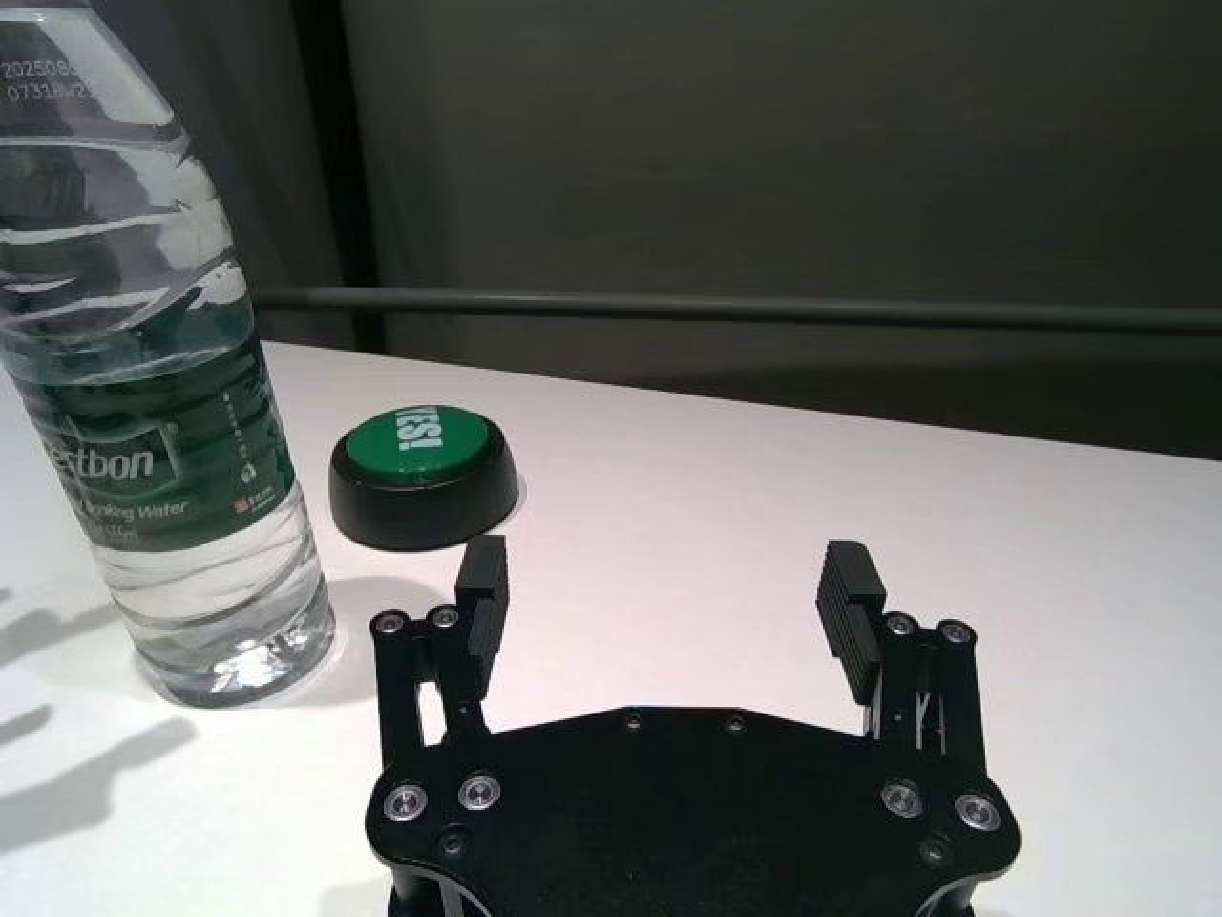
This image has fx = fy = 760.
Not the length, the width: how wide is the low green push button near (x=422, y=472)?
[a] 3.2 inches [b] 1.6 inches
a
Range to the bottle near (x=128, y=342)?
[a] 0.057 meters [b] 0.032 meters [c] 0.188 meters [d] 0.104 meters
c
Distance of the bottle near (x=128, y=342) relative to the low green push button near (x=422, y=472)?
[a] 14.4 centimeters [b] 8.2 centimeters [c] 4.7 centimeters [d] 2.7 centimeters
a
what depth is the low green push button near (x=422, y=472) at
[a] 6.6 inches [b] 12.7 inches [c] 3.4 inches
b
